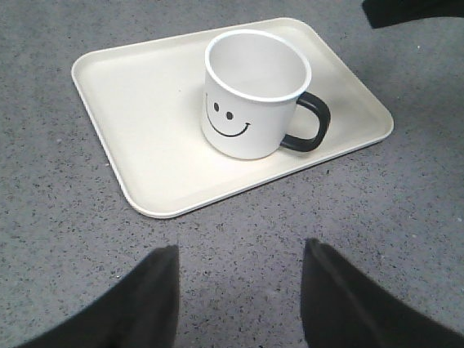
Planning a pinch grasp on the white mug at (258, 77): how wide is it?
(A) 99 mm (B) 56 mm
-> (A)
